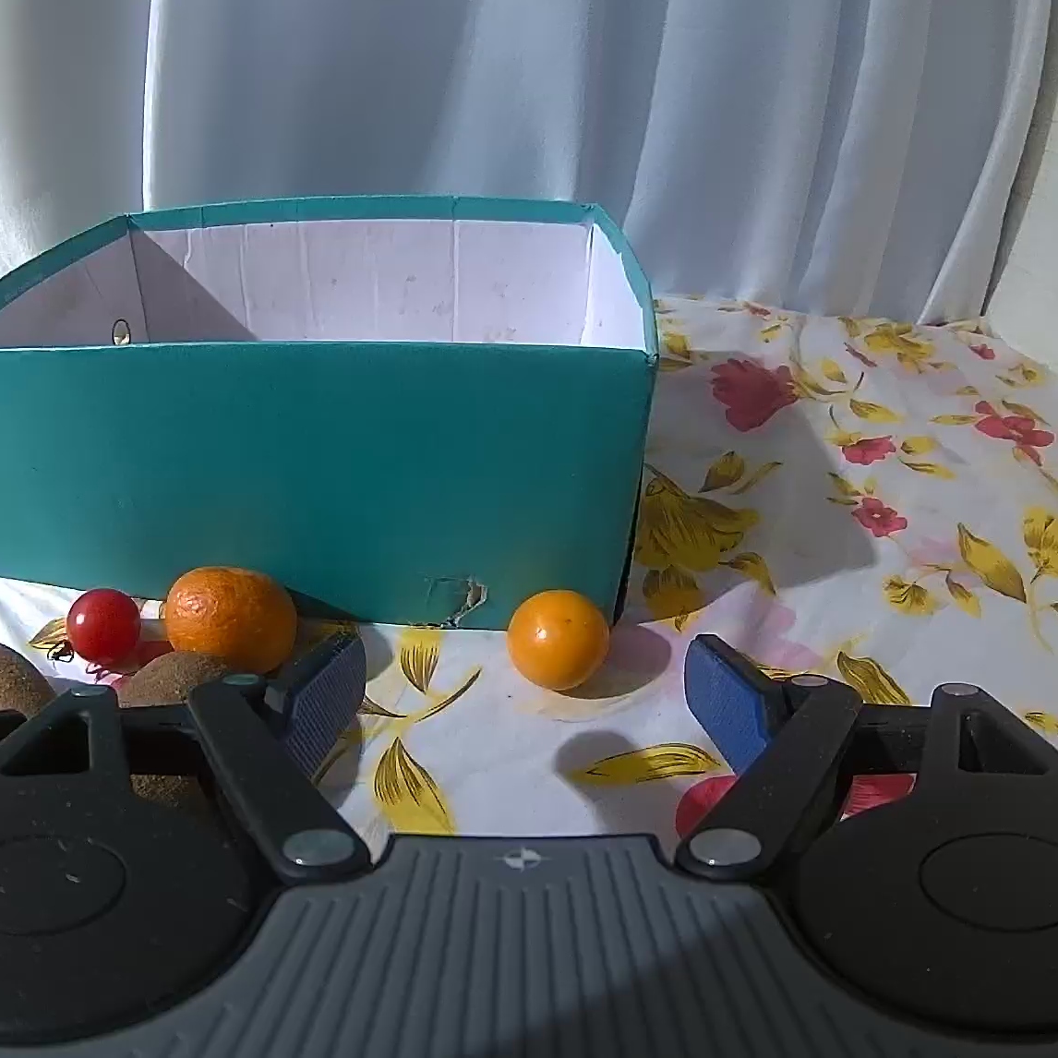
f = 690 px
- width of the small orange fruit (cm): 3.2
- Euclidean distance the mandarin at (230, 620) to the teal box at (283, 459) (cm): 5.2
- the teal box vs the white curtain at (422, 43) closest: teal box
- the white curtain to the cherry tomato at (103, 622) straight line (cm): 39.0
